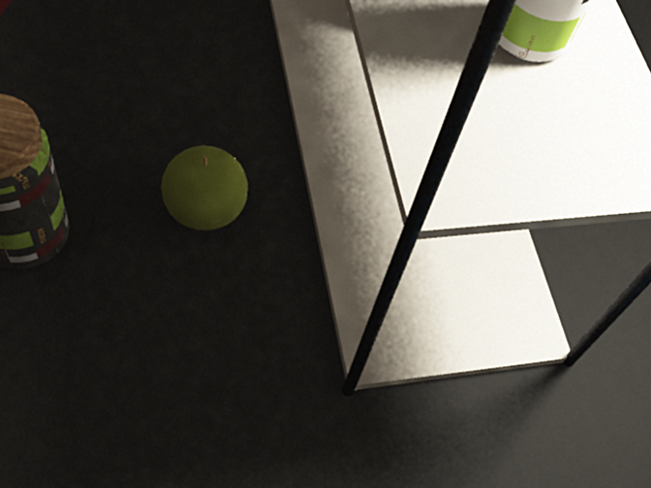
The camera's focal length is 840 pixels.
1. Along the viewing direction, how far away is the jar at x=4, y=179, in mm?
Around 542 millimeters.
2. I'd like to know how much farther point x=368, y=214 is than point x=467, y=11 from where the camera is. (Unit: mm)
Point x=368, y=214 is 170 millimeters farther back.
3. Of point x=346, y=47 and point x=271, y=413, which one is farther from the camera?
That's point x=346, y=47.
4. depth check: point x=539, y=91 vs point x=243, y=108, which is farther
Point x=243, y=108.
